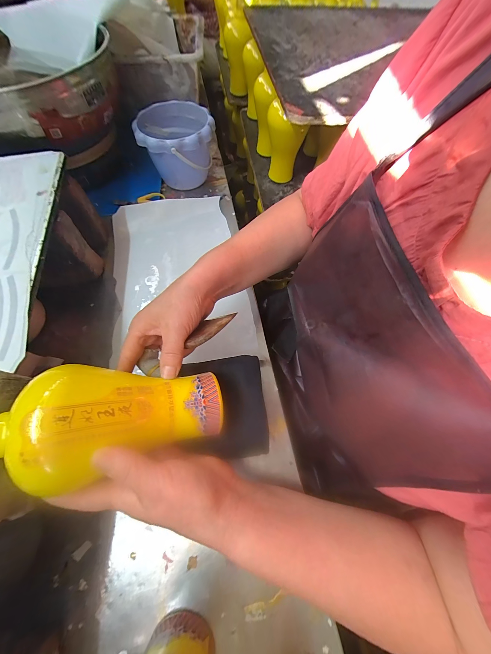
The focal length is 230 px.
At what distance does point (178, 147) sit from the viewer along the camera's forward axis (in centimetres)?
43.8

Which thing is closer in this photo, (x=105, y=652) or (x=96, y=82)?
(x=105, y=652)

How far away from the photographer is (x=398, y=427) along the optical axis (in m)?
0.190

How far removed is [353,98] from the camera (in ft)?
1.391

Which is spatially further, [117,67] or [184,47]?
[184,47]

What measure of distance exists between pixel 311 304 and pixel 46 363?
1.268 ft

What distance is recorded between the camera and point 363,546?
7.97 inches

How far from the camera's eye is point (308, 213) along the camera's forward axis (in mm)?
306

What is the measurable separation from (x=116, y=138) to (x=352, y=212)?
0.560 metres

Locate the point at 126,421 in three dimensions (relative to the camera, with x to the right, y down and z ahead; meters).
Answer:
(-0.099, 0.079, 0.194)

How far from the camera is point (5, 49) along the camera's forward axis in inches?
17.89

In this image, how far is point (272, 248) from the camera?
0.315 m

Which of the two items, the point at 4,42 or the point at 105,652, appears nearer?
the point at 105,652

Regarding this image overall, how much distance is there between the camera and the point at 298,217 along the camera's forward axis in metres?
0.317

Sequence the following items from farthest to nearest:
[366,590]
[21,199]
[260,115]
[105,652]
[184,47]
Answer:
[184,47] > [260,115] > [21,199] > [105,652] > [366,590]

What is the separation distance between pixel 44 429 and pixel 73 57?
85.0 cm

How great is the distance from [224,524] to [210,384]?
115mm

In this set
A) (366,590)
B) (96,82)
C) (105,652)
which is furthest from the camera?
(96,82)

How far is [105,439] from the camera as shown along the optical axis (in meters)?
0.183

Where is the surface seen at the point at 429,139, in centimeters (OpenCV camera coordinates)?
(12.8, -13.0, 16.1)

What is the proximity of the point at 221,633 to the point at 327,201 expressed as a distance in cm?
48.5

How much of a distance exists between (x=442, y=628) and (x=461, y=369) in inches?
8.02

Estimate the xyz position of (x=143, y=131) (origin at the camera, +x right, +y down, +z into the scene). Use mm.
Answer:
(-194, -371, 441)
